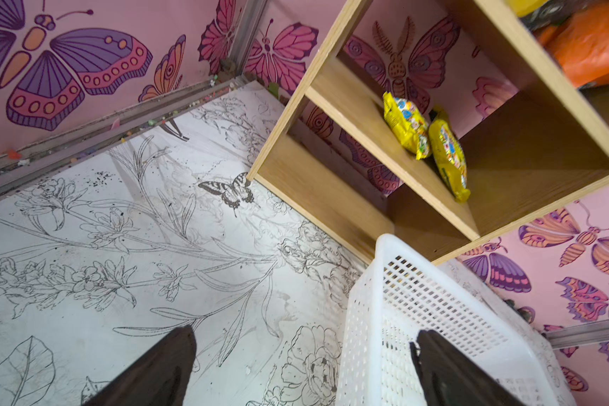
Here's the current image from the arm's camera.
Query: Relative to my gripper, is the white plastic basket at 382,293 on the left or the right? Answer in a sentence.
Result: In the photo, the white plastic basket at 382,293 is found to the right of the gripper.
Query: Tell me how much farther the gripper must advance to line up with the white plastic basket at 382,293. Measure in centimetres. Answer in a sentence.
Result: The approach-axis offset between the TCP and the white plastic basket at 382,293 is 14.2 cm.
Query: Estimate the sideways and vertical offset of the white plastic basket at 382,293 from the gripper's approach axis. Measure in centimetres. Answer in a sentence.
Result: In the gripper frame, pointing the fingers straight at the white plastic basket at 382,293 calls for a shift of 8.8 cm right and 12.1 cm down.
